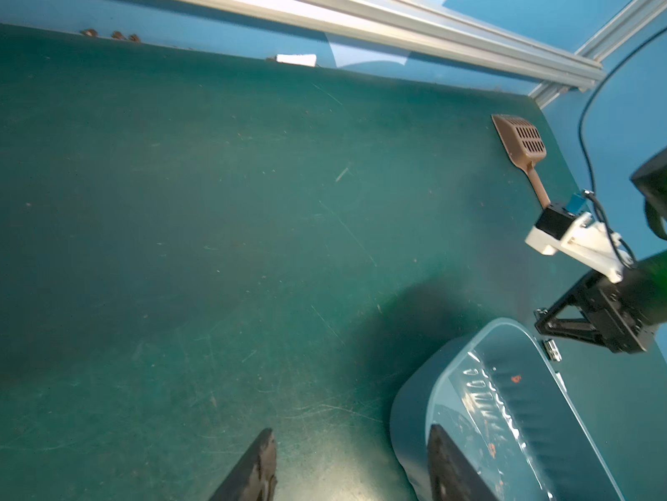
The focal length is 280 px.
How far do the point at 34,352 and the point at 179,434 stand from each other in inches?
3.53

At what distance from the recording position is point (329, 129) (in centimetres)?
30.4

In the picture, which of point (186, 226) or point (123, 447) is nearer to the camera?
point (123, 447)

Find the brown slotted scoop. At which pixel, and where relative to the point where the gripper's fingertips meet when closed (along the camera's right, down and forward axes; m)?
[525,142], offset (0.301, -0.215, 0.337)

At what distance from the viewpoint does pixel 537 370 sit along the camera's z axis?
9.51 inches

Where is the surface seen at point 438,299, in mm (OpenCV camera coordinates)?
(112, 49, 289)

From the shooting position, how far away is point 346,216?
0.907 ft

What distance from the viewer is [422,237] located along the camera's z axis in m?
0.308

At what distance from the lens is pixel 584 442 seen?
22.8cm

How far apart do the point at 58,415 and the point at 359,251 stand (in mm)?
222

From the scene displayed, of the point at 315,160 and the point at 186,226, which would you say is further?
the point at 315,160

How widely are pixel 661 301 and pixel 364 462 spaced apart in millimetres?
281

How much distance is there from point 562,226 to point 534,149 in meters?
0.248

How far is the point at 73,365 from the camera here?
171mm

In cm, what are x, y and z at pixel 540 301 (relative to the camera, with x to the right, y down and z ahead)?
(28.2, 6.5, 35.8)

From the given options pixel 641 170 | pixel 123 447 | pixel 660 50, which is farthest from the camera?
pixel 660 50

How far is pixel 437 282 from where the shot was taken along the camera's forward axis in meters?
0.296

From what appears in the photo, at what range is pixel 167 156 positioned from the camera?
0.757 ft
